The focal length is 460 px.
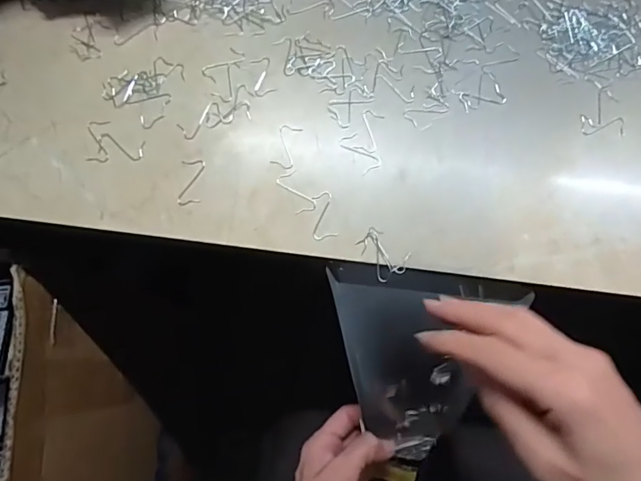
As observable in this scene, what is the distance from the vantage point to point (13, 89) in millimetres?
374

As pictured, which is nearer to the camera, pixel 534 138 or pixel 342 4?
pixel 534 138

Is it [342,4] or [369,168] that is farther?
[342,4]

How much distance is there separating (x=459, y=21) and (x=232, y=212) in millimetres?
243

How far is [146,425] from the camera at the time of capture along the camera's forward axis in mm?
564

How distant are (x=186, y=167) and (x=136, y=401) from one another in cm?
32.4

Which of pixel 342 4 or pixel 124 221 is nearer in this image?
pixel 124 221

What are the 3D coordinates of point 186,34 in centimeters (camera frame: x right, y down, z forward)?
(-11.0, -17.0, 37.5)

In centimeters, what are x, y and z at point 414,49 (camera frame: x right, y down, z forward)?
(7.8, -15.8, 36.2)

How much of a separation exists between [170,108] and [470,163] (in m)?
0.235

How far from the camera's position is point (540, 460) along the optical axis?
219 mm

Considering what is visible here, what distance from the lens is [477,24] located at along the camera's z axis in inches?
14.23

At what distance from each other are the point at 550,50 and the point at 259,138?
0.815ft

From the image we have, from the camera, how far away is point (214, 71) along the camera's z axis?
36.5 cm

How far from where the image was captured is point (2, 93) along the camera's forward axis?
37.3cm

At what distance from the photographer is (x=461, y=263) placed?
0.316 meters

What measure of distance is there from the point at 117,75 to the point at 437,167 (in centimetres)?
26.1

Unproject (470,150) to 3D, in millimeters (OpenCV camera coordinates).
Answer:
(114, -68, 336)

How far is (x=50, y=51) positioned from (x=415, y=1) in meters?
0.302

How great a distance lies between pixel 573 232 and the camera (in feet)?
1.040

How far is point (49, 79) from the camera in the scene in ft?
1.222
